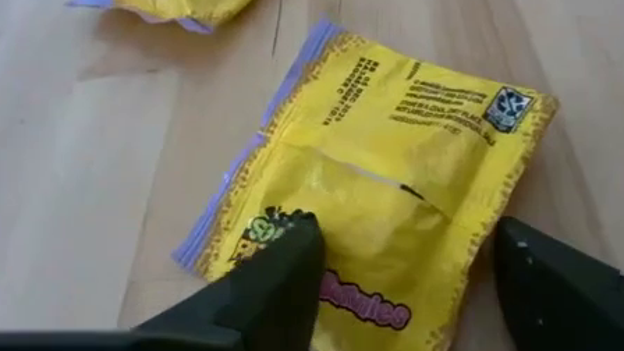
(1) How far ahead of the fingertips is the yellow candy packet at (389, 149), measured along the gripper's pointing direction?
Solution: 0.005 m
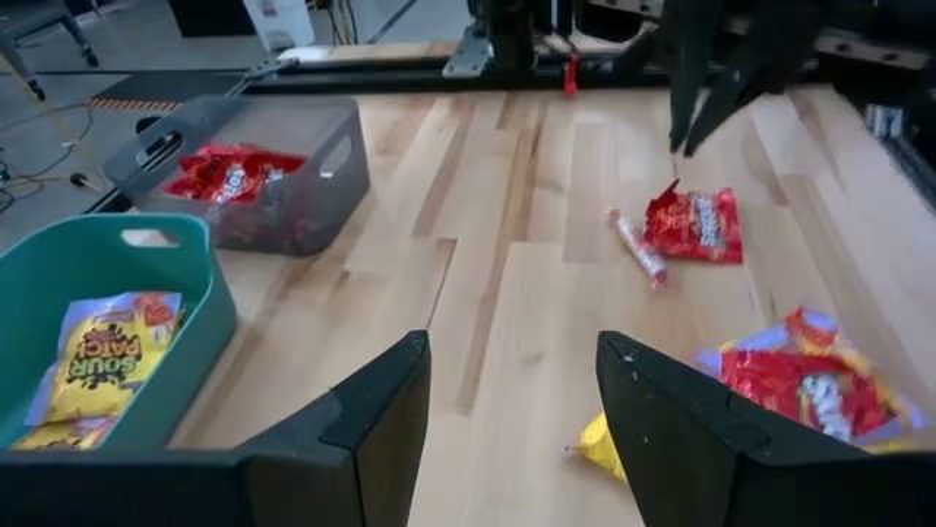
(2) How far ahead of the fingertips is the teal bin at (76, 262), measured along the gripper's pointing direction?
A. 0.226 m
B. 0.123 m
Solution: A.
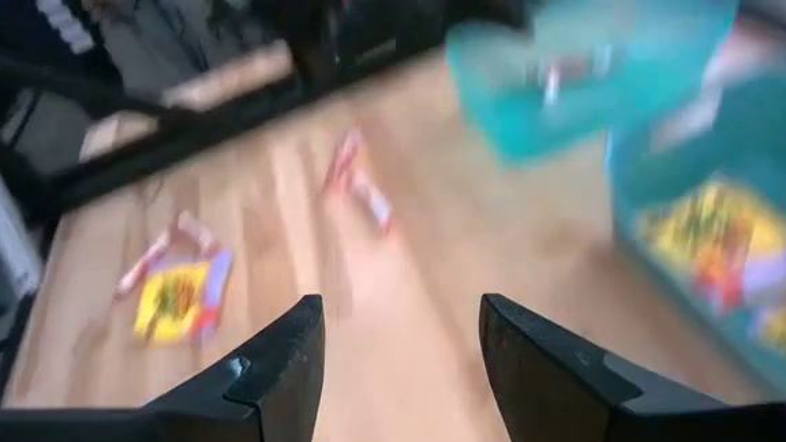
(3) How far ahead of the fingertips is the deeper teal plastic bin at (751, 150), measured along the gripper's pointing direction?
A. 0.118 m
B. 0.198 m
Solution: B.
